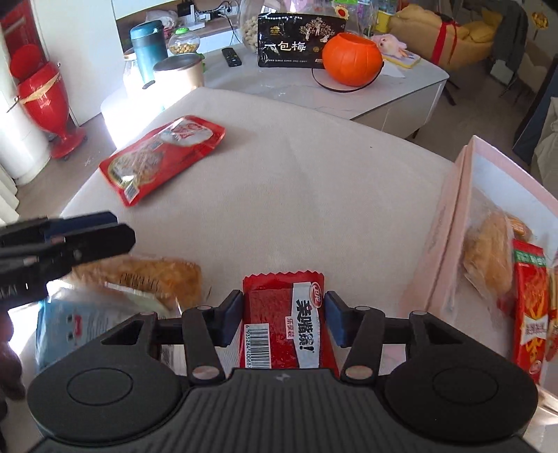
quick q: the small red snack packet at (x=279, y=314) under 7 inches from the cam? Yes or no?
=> Yes
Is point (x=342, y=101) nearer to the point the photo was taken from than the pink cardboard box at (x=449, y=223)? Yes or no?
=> No
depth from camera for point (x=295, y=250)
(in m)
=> 0.192 meters
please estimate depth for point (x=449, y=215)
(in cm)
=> 16.2 centimeters
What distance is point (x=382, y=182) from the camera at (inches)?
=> 9.1 inches
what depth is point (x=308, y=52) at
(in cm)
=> 58.4 centimeters
